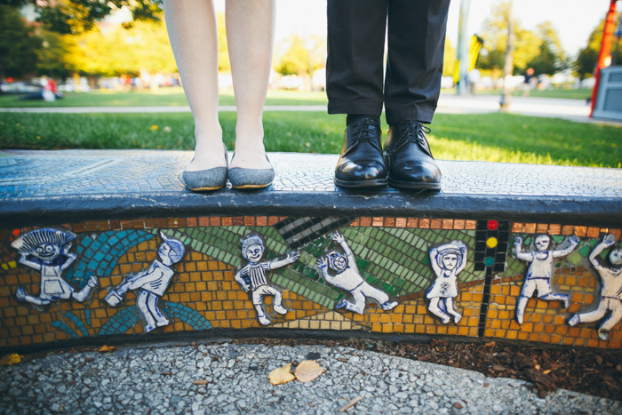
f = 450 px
### What width must the gripper clear to close on the black leather dress shoe at [410, 157] (m)? Round it.
0.09 meters

### Guess how far the gray ballet flat at [206, 178] is from the lens. (in m) Round it.
0.89 meters

